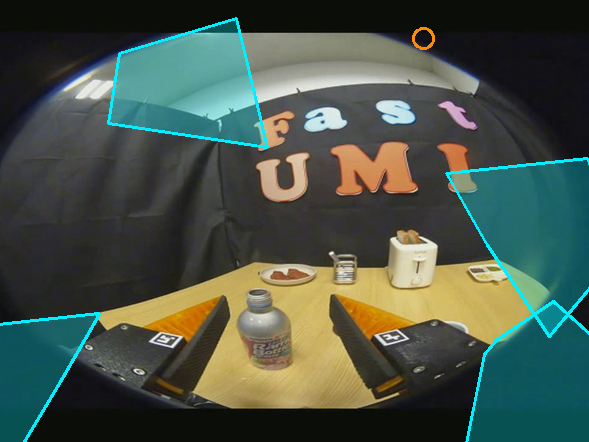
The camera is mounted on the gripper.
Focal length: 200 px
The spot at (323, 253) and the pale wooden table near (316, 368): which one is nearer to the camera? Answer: pale wooden table near (316, 368)
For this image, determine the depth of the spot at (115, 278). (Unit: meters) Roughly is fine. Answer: 0.55
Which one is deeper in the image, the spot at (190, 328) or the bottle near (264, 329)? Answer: bottle near (264, 329)
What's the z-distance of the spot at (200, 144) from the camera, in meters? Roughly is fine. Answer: 0.94
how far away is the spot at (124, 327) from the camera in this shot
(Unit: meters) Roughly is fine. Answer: 0.05
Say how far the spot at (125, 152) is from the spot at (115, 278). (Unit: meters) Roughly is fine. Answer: 0.63
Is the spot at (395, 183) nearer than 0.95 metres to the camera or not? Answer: Yes
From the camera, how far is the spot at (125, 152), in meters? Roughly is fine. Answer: 0.60
